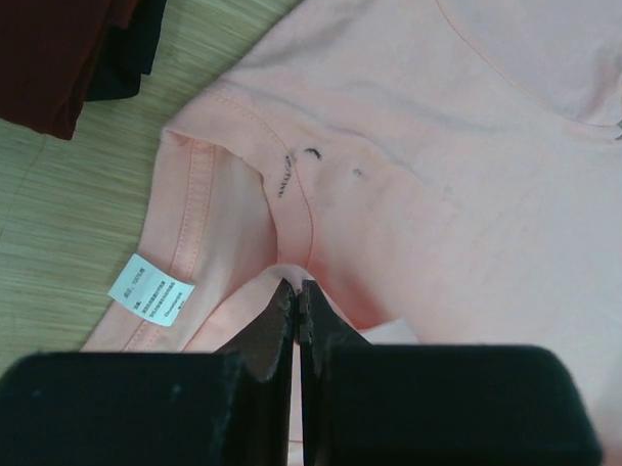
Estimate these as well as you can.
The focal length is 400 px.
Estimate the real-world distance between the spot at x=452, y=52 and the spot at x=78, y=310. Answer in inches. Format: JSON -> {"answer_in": 9.7}
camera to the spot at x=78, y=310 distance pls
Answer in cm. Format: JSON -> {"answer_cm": 19.1}
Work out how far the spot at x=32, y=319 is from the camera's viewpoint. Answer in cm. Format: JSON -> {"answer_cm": 18.4}
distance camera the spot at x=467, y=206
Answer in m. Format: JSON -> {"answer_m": 0.267}
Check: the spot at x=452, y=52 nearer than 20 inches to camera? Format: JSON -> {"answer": true}
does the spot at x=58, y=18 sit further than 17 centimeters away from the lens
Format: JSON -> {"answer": false}
